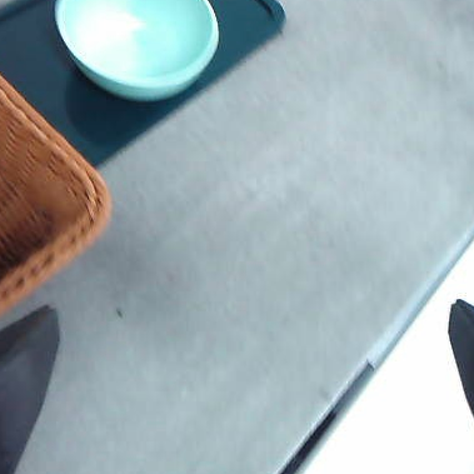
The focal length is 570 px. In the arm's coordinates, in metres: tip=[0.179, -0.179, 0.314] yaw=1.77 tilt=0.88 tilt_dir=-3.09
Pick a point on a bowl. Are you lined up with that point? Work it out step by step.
Bowl: at (136, 24)
Going straight down, the gripper lands at: (179, 440)
Gap right in the image ≈ -0.059 m
Gap up in the image ≈ 0.329 m
Image right, in the arm's axes = (cos(yaw), sin(yaw)) = (cos(1.77), sin(1.77)) = (-0.198, 0.980)
Image up, in the arm's axes = (-sin(yaw), cos(yaw)) = (-0.980, -0.198)
Move = gap right × image right + gap up × image up = -0.059 × (-0.198, 0.980) + 0.329 × (-0.980, -0.198) = (-0.311, -0.123) m
Goal = tip + move = (0.179, -0.179) + (-0.311, -0.123) = (-0.132, -0.302) m
Distance to move = √((-0.311)² + (-0.123)²) = 0.334 m
Lined up (within 0.02 m)? 0.334 ≥ 0.02, so no
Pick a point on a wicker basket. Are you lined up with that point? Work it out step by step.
Wicker basket: at (44, 199)
Going straight down, the gripper lands at: (179, 440)
Gap right in the image ≈ -0.105 m
Gap up in the image ≈ 0.150 m
Image right, in the arm's axes = (cos(yaw), sin(yaw)) = (cos(1.77), sin(1.77)) = (-0.198, 0.980)
Image up, in the arm's axes = (-sin(yaw), cos(yaw)) = (-0.980, -0.198)
Move = gap right × image right + gap up × image up = -0.105 × (-0.198, 0.980) + 0.150 × (-0.980, -0.198) = (-0.126, -0.133) m
Goal = tip + move = (0.179, -0.179) + (-0.126, -0.133) = (0.053, -0.312) m
Distance to move = √((-0.126)² + (-0.133)²) = 0.183 m
Lined up (within 0.02 m)? 0.183 ≥ 0.02, so no
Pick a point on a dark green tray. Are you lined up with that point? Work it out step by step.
Dark green tray: at (16, 36)
Going straight down, the gripper lands at: (179, 440)
Gap right in the image ≈ -0.155 m
Gap up in the image ≈ 0.304 m
Image right, in the arm's axes = (cos(yaw), sin(yaw)) = (cos(1.77), sin(1.77)) = (-0.198, 0.980)
Image up, in the arm's axes = (-sin(yaw), cos(yaw)) = (-0.980, -0.198)
Move = gap right × image right + gap up × image up = -0.155 × (-0.198, 0.980) + 0.304 × (-0.980, -0.198) = (-0.267, -0.212) m
Goal = tip + move = (0.179, -0.179) + (-0.267, -0.212) = (-0.088, -0.391) m
Distance to move = √((-0.267)² + (-0.212)²) = 0.341 m
Lined up (within 0.02 m)? 0.341 ≥ 0.02, so no
